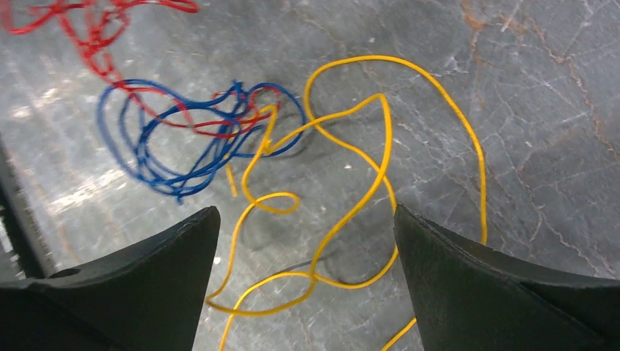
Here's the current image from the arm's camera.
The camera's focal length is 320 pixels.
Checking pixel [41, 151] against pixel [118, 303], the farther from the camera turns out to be pixel [41, 151].
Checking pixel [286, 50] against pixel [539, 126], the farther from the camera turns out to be pixel [286, 50].
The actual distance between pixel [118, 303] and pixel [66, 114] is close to 18.8 centimeters.
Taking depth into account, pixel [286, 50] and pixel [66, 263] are 21.0 centimeters apart.
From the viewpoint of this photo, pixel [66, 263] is 21.9 centimeters away.
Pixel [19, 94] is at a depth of 21.1 centimeters.
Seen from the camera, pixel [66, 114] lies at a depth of 20.3 centimeters.
